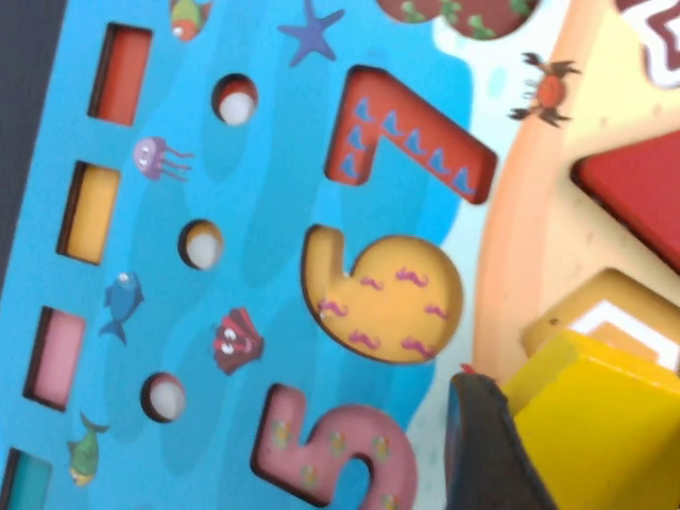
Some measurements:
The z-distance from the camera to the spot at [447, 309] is 14.6 cm.
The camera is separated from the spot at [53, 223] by 17.4 cm.
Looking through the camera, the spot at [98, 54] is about 17.3 cm away.
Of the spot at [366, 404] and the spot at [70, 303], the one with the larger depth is the spot at [70, 303].
